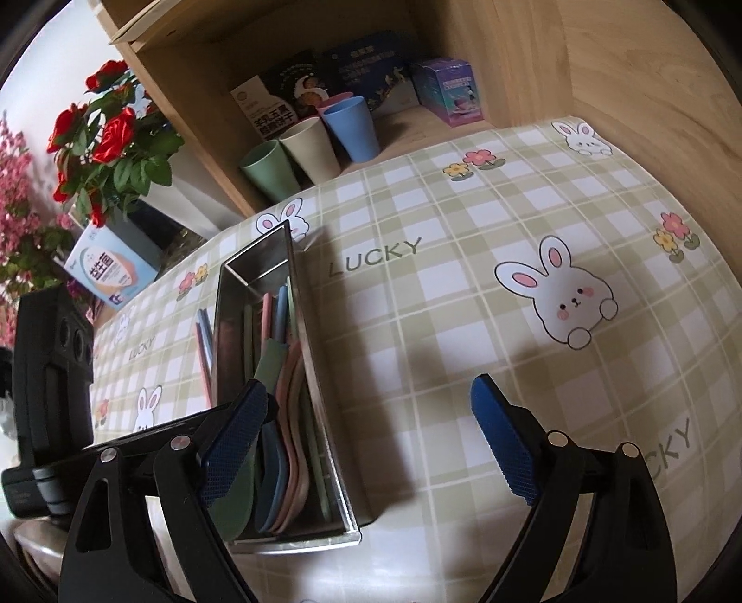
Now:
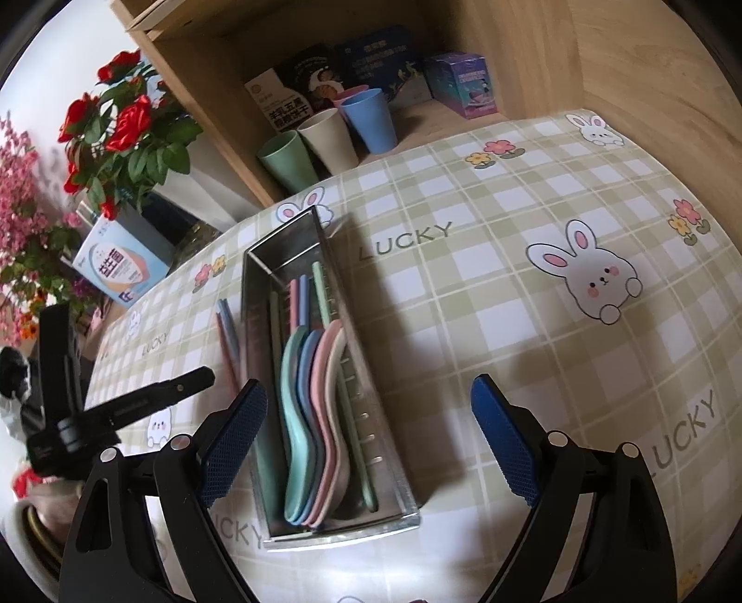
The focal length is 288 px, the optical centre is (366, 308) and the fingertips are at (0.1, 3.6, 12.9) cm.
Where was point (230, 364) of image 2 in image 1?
[207, 373]
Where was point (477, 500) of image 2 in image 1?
[425, 521]
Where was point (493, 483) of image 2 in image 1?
[441, 505]
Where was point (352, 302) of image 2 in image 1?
[318, 319]
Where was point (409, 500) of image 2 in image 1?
[351, 517]
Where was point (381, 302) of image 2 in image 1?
[346, 319]
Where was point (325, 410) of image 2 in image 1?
[288, 424]
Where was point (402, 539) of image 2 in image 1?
[354, 551]
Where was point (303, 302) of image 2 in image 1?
[278, 315]
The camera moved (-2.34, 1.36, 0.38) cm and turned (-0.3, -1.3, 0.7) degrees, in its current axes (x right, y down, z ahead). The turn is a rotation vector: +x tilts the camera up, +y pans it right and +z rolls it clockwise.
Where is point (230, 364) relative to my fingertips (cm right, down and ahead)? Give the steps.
In image 1: (207, 373)
Lens distortion: too large to triangulate
Estimated depth ≈ 26.5 cm
Right of the camera ≈ -13.8 cm
Down from the camera ≈ 5.7 cm
From the fingertips = (right, down, depth) − fingertips = (-13.8, 5.7, 26.5) − (0.1, 3.6, 12.9) = (-13.9, 2.1, 13.6) cm
Is that point where the fingertips would close? no
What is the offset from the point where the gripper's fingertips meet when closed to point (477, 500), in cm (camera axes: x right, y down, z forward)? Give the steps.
In image 1: (425, 521)
Lens distortion: too large to triangulate
Estimated depth ≈ 12.5 cm
Right of the camera ≈ 6.2 cm
Down from the camera ≈ 10.7 cm
From the fingertips = (right, down, depth) − fingertips = (6.2, 10.7, 12.5) − (0.1, 3.6, 12.9) = (6.1, 7.1, -0.4) cm
Is that point where the fingertips would close? no
